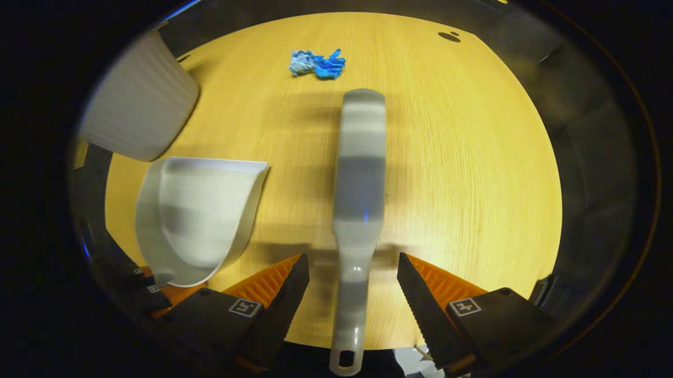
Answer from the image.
The distance from the camera to the trash seen at (317, 65) is 0.195 meters.
Along the camera's viewing axis, the surface at (394, 308) is 0.148 meters out.
Measured from the camera, the surface at (254, 298) is 0.081 meters away.
In camera coordinates, the surface at (427, 82) has a depth of 0.194 meters.
